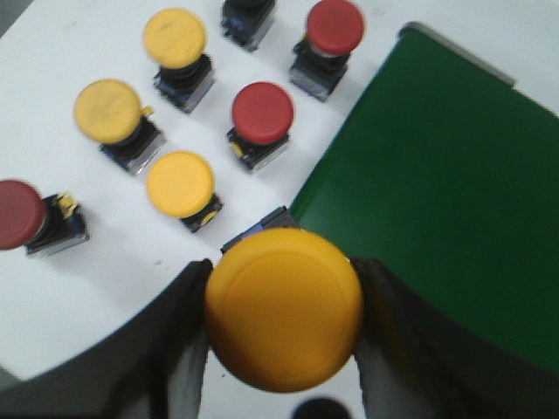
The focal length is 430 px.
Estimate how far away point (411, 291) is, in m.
0.09
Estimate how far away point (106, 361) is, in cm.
6.6
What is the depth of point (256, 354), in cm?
10.0
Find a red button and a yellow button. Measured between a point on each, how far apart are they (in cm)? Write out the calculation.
Red button: at (263, 106), depth ≈ 25.8 cm
Yellow button: at (284, 296), depth ≈ 10.0 cm
Difference across the image ≈ 7.6 cm
Depth difference = 25.8 - 10.0 = 15.8 cm
Distance = √(difference across the image² + depth difference²) = √(7.6² + 15.8²) = 17.5 cm
